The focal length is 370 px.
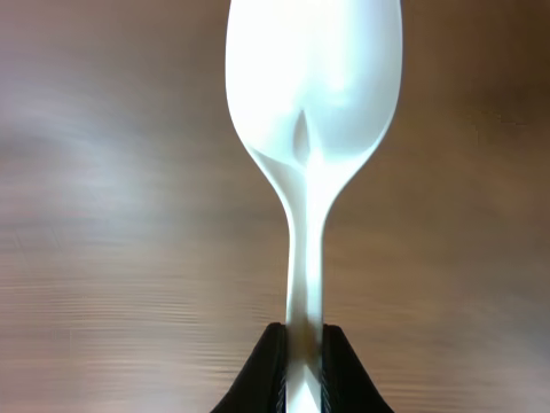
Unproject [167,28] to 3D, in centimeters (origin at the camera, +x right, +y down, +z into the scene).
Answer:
(-4.8, -8.0, 16.9)

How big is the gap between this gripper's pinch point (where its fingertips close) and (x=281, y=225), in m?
0.080

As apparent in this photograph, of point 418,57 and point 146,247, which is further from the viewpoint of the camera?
point 146,247

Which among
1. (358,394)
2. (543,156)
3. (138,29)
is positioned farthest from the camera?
(138,29)

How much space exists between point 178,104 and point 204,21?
0.126 feet

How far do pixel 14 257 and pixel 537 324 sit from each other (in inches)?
10.09

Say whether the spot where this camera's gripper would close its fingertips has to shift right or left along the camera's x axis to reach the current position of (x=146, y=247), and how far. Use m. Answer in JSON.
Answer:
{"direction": "left", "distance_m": 0.070}

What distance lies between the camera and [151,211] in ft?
0.603

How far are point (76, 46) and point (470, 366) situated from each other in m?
0.233

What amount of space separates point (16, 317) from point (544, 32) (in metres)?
0.285

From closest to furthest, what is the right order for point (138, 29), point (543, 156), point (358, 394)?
point (358, 394), point (543, 156), point (138, 29)

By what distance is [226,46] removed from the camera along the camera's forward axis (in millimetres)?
164

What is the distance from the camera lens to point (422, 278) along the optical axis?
0.158 meters

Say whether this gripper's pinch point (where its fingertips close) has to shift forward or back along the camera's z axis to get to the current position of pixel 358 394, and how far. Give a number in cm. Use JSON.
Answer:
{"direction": "back", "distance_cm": 3.5}

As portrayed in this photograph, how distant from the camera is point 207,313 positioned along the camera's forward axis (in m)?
0.184

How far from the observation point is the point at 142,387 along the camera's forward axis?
7.82 inches

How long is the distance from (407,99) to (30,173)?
7.32 inches

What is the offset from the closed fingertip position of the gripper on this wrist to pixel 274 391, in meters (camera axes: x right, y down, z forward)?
(-0.007, -0.003, -0.031)

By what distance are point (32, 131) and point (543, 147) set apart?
23.4 cm

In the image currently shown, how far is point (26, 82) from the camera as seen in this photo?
0.189 m

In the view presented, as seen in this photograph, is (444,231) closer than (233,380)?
Yes

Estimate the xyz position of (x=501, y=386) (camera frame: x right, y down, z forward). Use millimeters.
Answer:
(100, 80, 156)

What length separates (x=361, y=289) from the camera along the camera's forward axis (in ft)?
0.542

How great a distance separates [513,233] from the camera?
0.483ft

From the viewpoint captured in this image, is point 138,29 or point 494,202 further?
point 138,29

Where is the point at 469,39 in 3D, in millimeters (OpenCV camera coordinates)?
(78, -67, 141)

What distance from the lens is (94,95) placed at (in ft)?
0.598
